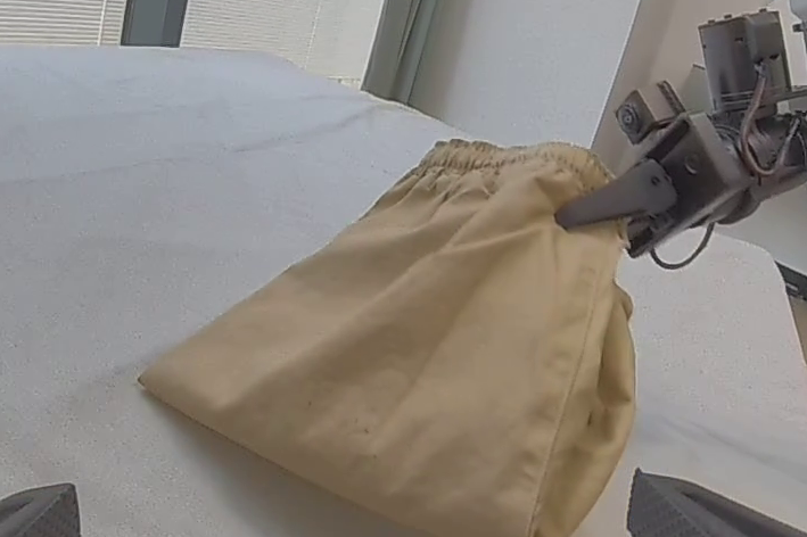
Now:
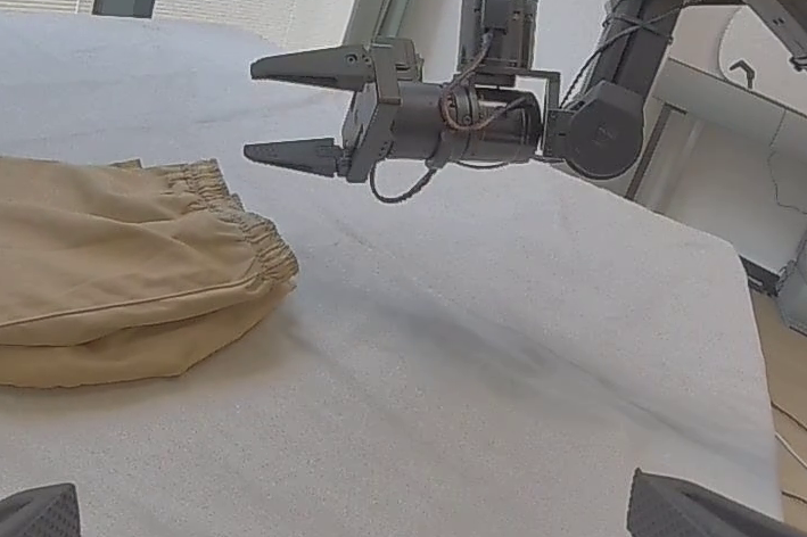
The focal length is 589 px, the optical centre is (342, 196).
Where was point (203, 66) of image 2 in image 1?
[236, 94]
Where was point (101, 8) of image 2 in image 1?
[129, 38]
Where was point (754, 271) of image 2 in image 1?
[790, 276]
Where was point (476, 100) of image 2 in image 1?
moved
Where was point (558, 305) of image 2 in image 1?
hidden
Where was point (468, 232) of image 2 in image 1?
hidden
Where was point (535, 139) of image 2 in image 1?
moved
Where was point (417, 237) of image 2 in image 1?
hidden
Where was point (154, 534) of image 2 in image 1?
out of view
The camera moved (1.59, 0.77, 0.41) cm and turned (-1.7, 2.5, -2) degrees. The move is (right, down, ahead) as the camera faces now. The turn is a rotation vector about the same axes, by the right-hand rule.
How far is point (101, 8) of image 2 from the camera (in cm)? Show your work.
Match in image 1: (129, 38)
Lens distortion: too large to triangulate
Depth: about 147.6 cm
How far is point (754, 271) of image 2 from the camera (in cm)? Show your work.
Match in image 1: (790, 276)
Lens distortion: too large to triangulate
Depth: about 229.6 cm
